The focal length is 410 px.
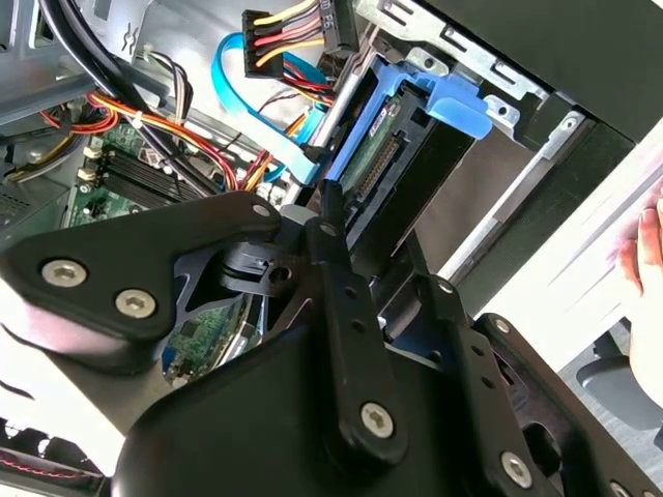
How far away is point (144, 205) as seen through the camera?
0.342 metres

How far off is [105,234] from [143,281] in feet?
0.046

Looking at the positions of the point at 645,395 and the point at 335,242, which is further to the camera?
the point at 645,395

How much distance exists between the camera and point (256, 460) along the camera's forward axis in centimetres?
5.7

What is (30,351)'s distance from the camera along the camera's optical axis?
63mm

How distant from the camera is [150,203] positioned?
1.119 feet

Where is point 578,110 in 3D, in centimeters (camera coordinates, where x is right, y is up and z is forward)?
(9.3, 5.1, 15.3)

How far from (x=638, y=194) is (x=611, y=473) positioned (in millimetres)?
352

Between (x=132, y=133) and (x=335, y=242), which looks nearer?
(x=335, y=242)

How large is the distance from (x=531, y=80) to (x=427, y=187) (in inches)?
2.31

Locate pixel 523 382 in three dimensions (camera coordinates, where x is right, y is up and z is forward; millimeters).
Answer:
(49, -35, 103)

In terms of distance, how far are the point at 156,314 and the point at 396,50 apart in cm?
13.7

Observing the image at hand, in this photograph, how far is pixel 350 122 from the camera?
0.174 meters

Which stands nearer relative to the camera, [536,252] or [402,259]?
[402,259]

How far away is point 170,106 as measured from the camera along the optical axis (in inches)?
12.40

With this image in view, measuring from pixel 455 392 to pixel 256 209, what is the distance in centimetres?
6.6

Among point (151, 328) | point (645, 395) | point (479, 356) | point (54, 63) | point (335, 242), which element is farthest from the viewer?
point (645, 395)

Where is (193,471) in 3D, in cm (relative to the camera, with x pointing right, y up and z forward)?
(-1.8, -2.9, 5.2)

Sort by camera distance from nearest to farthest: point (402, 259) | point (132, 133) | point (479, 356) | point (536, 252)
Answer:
1. point (479, 356)
2. point (402, 259)
3. point (536, 252)
4. point (132, 133)

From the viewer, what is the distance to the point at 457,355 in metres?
0.090

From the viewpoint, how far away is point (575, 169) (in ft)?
0.520

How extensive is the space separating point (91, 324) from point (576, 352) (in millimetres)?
496

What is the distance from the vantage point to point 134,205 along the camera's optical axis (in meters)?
0.347
